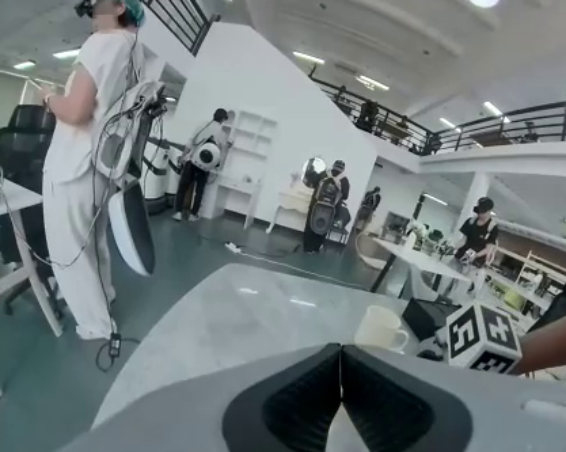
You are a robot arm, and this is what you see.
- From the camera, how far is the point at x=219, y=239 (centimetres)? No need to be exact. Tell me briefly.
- The distance from the camera to the point at x=219, y=239 is 290 centimetres.
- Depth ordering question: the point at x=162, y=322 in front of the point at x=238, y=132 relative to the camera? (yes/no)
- Yes.
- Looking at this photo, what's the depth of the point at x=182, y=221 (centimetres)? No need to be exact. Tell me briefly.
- The point at x=182, y=221 has a depth from the camera of 316 centimetres.
